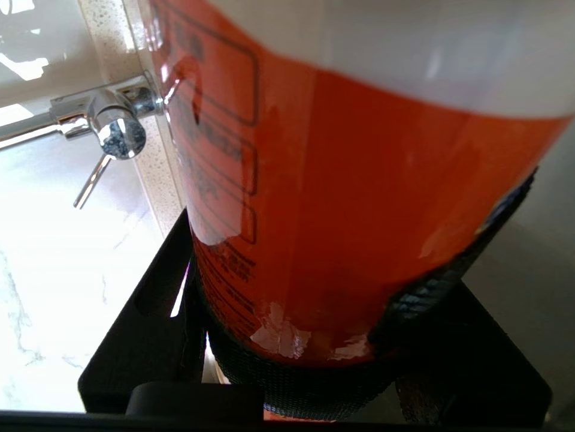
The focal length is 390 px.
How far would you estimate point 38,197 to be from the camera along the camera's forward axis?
467 millimetres

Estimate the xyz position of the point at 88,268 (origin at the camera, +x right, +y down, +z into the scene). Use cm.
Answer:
(-30.2, 8.0, 56.9)

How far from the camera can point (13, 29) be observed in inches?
14.40

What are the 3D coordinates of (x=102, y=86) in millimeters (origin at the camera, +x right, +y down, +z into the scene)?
(-201, -141, 412)

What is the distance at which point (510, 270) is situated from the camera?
33.9cm

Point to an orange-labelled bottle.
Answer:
(353, 198)

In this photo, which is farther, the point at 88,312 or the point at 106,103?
the point at 88,312

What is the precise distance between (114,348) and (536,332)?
366 millimetres

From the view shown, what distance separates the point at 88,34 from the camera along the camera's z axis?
1.322ft

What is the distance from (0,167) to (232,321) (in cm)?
47.9

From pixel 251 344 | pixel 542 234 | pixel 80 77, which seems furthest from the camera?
pixel 80 77

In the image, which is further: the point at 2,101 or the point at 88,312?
the point at 88,312

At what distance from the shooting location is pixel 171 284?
0.285ft

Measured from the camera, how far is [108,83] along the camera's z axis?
0.43 meters

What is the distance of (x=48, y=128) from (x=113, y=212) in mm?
171

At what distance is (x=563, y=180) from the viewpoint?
27.5 cm

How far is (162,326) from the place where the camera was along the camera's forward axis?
75mm

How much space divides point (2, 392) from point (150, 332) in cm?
74.4
